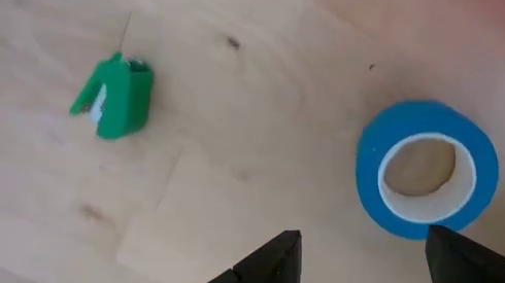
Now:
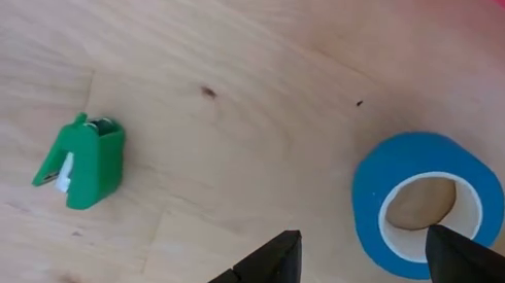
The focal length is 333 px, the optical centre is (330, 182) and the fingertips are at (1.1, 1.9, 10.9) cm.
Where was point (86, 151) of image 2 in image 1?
[119, 86]
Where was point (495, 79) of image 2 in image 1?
[502, 55]
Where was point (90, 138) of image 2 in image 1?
[123, 74]
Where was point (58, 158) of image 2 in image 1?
[93, 91]
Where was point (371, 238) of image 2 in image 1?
[370, 193]
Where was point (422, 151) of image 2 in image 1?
[425, 114]
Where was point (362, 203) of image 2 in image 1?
[364, 161]
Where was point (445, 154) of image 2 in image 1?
[447, 119]
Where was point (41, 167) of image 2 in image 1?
[78, 97]
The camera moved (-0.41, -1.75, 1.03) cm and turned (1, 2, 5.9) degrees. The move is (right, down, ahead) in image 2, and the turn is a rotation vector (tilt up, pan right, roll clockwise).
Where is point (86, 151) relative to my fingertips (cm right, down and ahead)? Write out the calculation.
In image 1: (119, 86)
Lens distortion: small
Without the rotation = (119, 86) rotated by (-1, -2, -5.9) degrees = (95, 113)
Disparity in y = 113 − 151 = -38 px
Pixels from centre = 113 − 182 = -69 px
Depth = (focal length × move down − pixels from centre × move ahead) ÷ disparity = (333 × (-1.75) − (-69) × 1.03) ÷ (-38) = (-582.75 − (-71.07)) ÷ (-38) = -511.68 ÷ (-38) = 13.5 cm
Right of the camera = (x − centre x) × depth ÷ focal length = (86 − 330) × 13.5 ÷ 333 = -9.9 cm
Down from the camera = (y − centre y) × depth ÷ focal length = (151 − 182) × 13.5 ÷ 333 = -1.3 cm
From the fingertips = (right, down, depth) − fingertips = (-9.9, -1.3, 13.5) − (1.1, 1.9, 10.9) = (-11.0, -3.2, 2.6) cm
Is that point where the fingertips would close? no
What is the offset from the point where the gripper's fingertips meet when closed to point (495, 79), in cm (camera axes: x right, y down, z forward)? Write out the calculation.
In image 1: (502, 55)
Lens distortion: small
Without the rotation = (502, 55) rotated by (-1, -2, -5.9) degrees = (473, 48)
Disparity in y = 48 − 79 = -31 px
Pixels from centre = 48 − 182 = -134 px
Depth = (focal length × move down − pixels from centre × move ahead) ÷ disparity = (333 × (-1.75) − (-134) × 1.03) ÷ (-31) = (-582.75 − (-138.02)) ÷ (-31) = -444.73 ÷ (-31) = 14.3 cm
Right of the camera = (x − centre x) × depth ÷ focal length = (495 − 330) × 14.3 ÷ 333 = 7.1 cm
Down from the camera = (y − centre y) × depth ÷ focal length = (79 − 182) × 14.3 ÷ 333 = -4.4 cm
From the fingertips = (right, down, depth) − fingertips = (7.1, -4.4, 14.3) − (1.1, 1.9, 10.9) = (6.0, -6.3, 3.4) cm
Is that point where the fingertips would close? no
